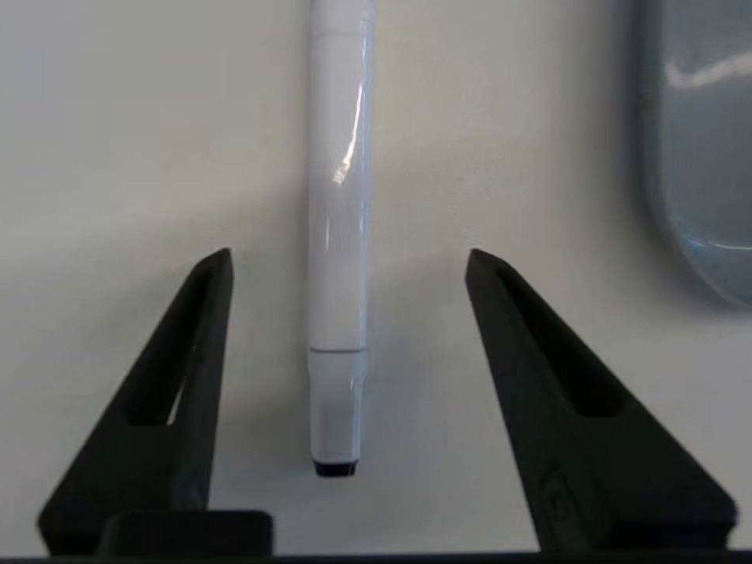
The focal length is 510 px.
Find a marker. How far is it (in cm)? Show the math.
Pixel: (341, 236)
Edges: (308, 237), (368, 238)
Apparent size = √((368 − 308)² + (238 − 237)²) = 60 px
Real size ≈ 1.7 cm
Depth = focal length × real size / apparent size = 510 × 1.7 / 60 = 14.4 cm
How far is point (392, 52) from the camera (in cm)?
15.2
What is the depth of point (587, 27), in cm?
15.5
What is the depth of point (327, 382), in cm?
15.2
